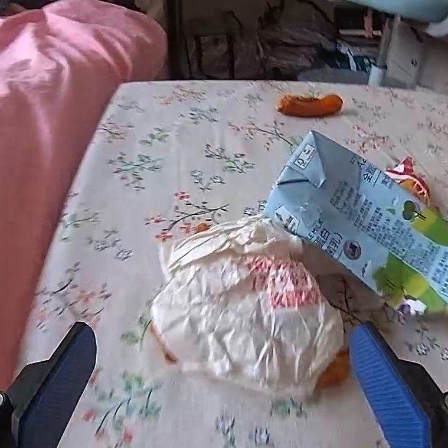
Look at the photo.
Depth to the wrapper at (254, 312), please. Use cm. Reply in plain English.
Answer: From the lens, the wrapper at (254, 312) is about 15.6 cm away.
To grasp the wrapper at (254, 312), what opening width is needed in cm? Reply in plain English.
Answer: Side to side, the width of the wrapper at (254, 312) is about 8.4 cm.
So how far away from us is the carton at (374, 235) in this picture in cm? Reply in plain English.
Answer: Seen from the camera, the carton at (374, 235) lies at a depth of 18.1 cm.
